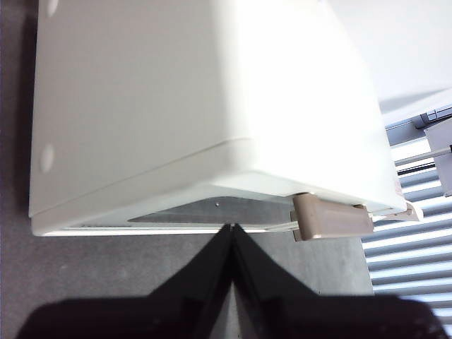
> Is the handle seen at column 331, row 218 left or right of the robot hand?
The side of the gripper that the handle seen at column 331, row 218 is on is the right.
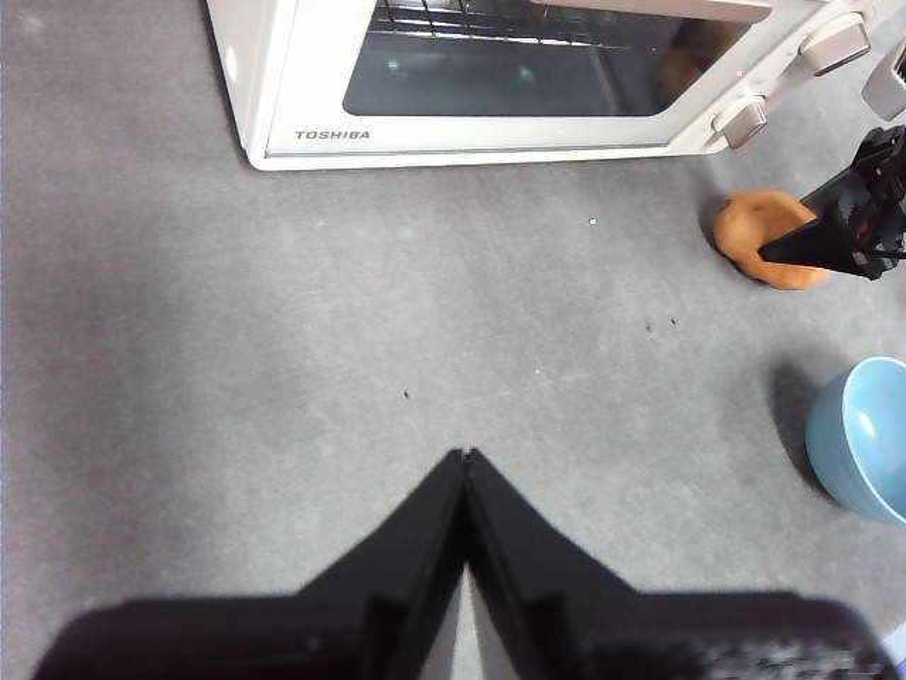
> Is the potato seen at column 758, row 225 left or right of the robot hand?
The side of the gripper that the potato seen at column 758, row 225 is on is the right.
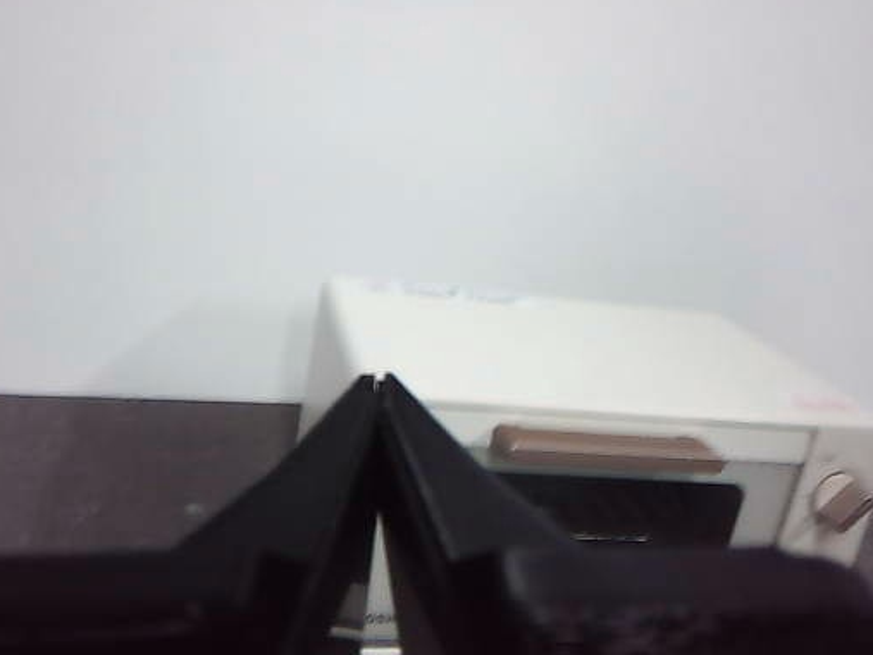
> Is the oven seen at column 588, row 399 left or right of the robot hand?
The side of the gripper that the oven seen at column 588, row 399 is on is the right.
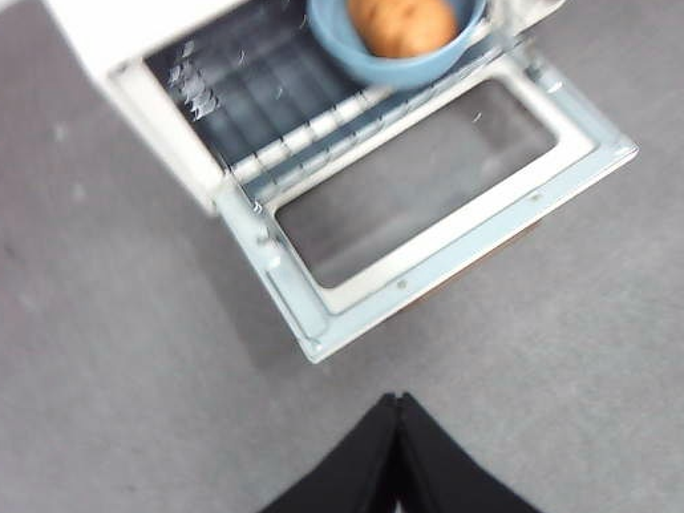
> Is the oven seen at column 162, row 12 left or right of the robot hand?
The side of the gripper that the oven seen at column 162, row 12 is on is the left.
